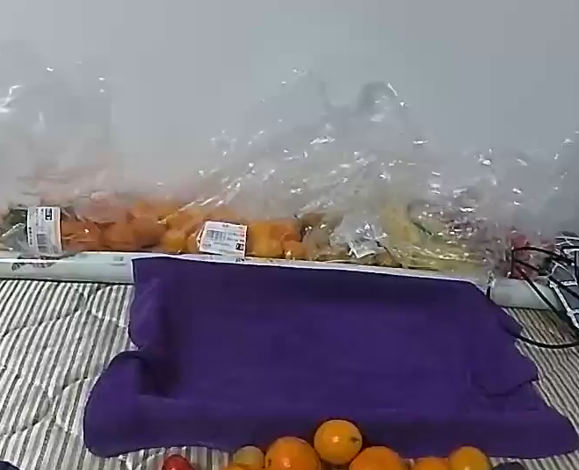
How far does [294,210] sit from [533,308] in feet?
1.02

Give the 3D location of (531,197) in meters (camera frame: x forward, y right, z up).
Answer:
(0.644, 0.309, 0.056)

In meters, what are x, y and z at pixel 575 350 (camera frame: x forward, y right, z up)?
(0.537, 0.325, -0.118)

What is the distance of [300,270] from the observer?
0.55m

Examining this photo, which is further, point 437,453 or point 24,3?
point 24,3

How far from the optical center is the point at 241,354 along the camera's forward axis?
0.47m

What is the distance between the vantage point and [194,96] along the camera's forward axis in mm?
642

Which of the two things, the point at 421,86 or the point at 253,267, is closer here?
the point at 253,267

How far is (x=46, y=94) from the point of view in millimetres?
443

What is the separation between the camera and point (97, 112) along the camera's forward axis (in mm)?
501

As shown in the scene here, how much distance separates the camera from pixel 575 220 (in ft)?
2.57

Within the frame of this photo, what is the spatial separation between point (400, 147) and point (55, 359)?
0.45 m

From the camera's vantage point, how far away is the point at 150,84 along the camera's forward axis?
62.8 centimetres

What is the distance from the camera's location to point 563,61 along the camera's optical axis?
2.200 feet

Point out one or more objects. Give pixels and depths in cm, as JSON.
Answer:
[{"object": "purple towel", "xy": [318, 362], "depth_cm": 46.9}]

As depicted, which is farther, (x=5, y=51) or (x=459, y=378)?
(x=459, y=378)

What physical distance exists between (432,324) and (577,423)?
0.18 meters

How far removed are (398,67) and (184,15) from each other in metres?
0.27
